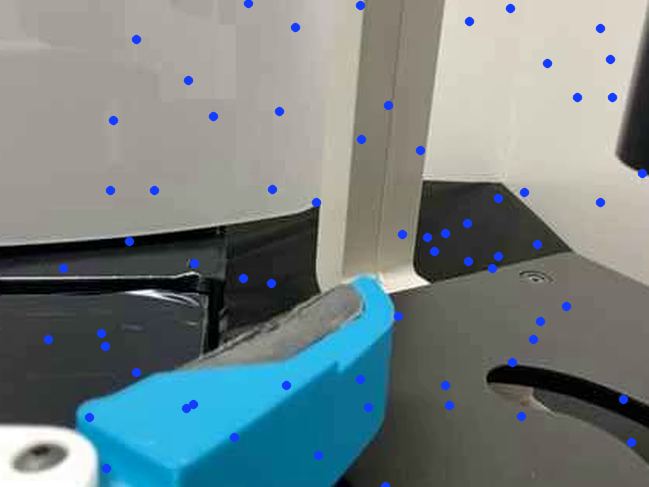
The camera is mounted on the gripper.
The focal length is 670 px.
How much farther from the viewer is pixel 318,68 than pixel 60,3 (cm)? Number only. 4.9
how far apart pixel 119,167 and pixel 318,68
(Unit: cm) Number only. 11.0
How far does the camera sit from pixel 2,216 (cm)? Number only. 31.7
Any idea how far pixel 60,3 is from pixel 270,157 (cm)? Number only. 12.2
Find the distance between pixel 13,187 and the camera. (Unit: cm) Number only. 31.2
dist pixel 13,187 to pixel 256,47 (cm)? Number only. 13.3
